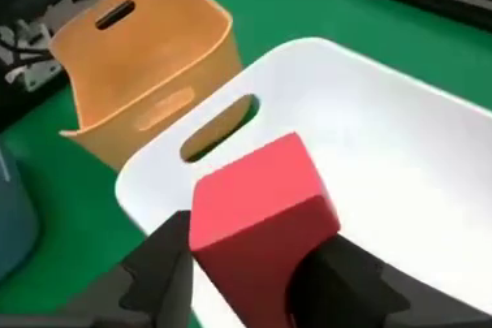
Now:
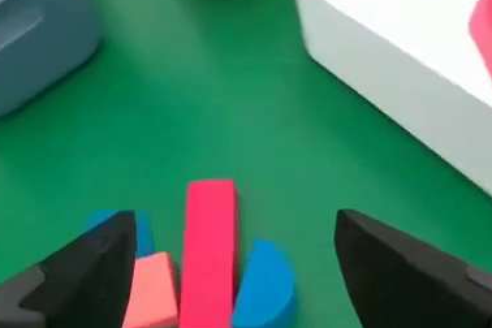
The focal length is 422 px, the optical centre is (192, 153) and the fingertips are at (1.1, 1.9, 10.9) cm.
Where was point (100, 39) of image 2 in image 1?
[39, 233]
